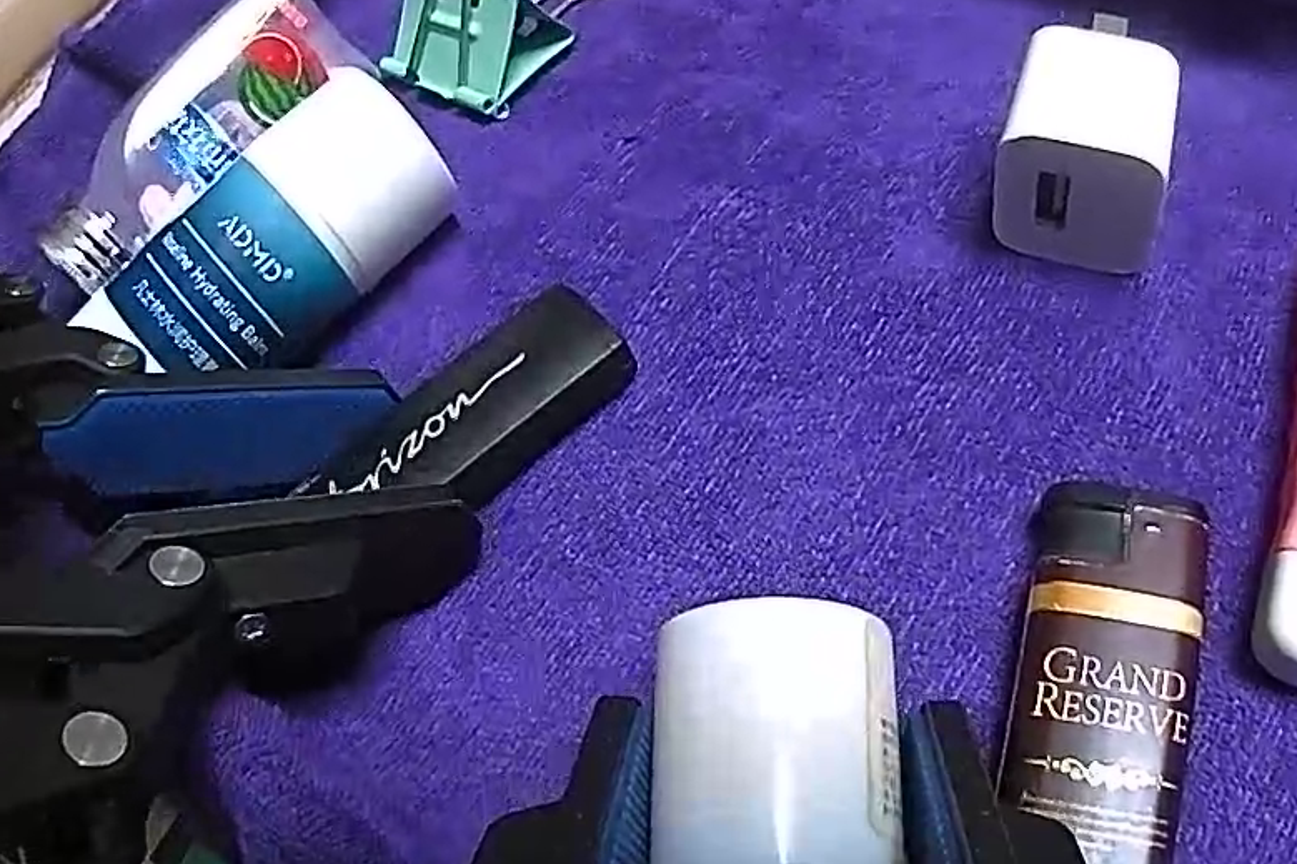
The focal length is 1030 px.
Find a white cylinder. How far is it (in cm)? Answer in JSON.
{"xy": [780, 796], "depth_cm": 9.9}
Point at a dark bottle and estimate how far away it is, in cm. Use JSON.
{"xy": [1094, 751], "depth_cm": 11.3}
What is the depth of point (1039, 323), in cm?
15.4
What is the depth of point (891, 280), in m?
0.162
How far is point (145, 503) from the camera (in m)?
0.139
